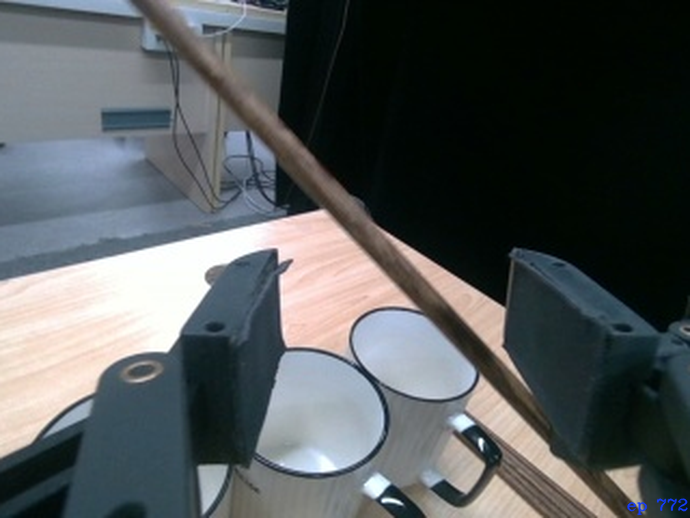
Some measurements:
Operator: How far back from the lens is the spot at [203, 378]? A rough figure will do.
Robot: 7 centimetres
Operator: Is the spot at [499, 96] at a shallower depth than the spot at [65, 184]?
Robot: Yes
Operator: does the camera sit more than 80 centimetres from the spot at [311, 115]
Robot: Yes
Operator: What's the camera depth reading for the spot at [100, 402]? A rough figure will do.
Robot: 6 centimetres
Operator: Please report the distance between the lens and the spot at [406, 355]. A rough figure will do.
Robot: 34 centimetres
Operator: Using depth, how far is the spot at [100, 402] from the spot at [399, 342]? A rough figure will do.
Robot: 29 centimetres
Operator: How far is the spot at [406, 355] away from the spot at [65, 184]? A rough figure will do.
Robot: 181 centimetres
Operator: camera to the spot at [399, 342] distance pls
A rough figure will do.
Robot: 34 centimetres
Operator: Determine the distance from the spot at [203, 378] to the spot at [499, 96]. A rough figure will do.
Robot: 132 centimetres
